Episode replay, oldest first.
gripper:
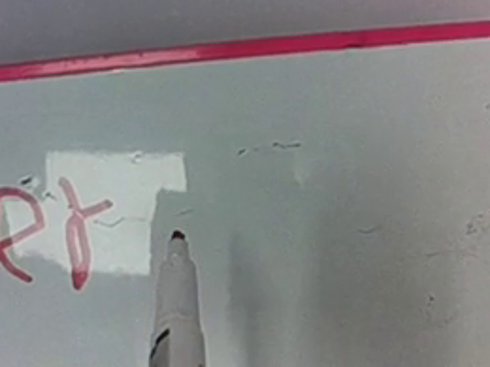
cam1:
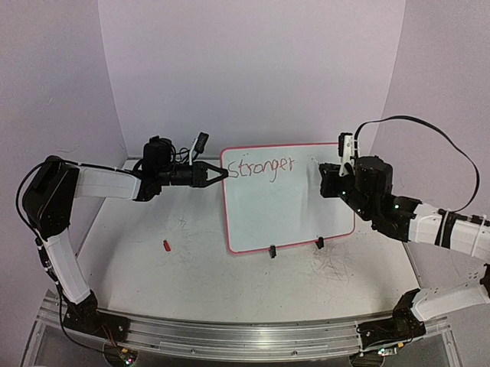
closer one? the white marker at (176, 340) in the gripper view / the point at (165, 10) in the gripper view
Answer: white marker at (176, 340) in the gripper view
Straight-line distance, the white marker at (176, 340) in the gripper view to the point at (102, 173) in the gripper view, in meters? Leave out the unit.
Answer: 0.113
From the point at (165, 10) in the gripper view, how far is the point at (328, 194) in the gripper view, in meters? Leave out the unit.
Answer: 0.422
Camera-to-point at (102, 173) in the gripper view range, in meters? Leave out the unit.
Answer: 0.215
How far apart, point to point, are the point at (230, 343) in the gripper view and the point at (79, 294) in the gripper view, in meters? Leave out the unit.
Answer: 0.054
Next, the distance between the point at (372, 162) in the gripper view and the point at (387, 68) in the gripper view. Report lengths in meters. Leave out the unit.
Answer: 0.031
